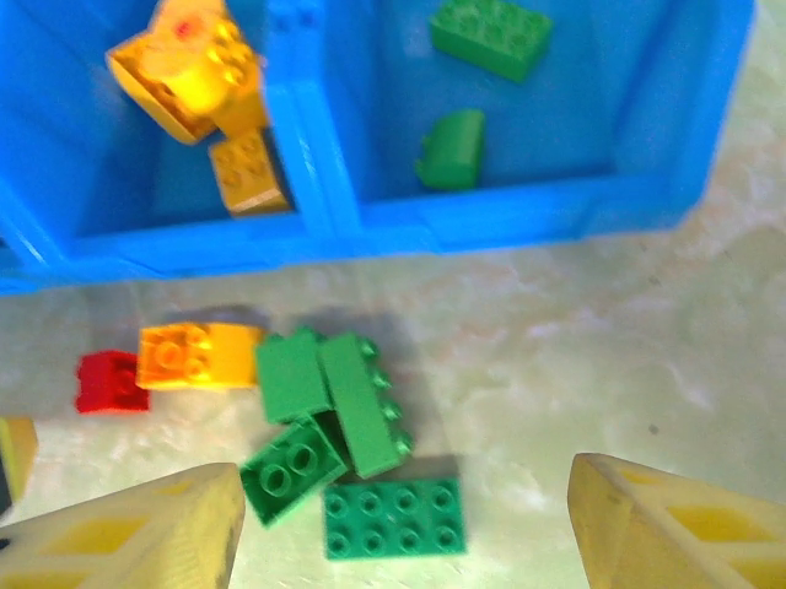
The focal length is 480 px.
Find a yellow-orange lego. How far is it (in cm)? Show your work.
Pixel: (181, 355)
Edges: (200, 324), (200, 387)
Size in pixels = 387 - 324 = 63 px
Real size ≈ 3.2 cm
Depth = focal length * real size / size in pixels = 480 * 3.2 / 63 = 24.4 cm
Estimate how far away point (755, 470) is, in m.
0.21
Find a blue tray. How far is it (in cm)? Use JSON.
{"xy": [602, 144], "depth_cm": 25.9}
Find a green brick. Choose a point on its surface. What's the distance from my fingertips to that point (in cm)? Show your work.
Where the fingertips would meet: at (405, 482), depth ≈ 9.3 cm
Green brick: at (408, 518), depth ≈ 21.0 cm
Ahead = object depth - fingertip depth = 21.0 - 9.3 = 11.7 cm
Right of the fingertips ≈ 0.3 cm
Down from the fingertips ≈ 6.2 cm
Straight-line distance = sqrt(ahead^2 + right^2 + down^2) = sqrt(11.7^2 + 0.3^2 + 6.2^2) = 13.2 cm
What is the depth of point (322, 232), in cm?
21.4
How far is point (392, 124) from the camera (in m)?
0.29
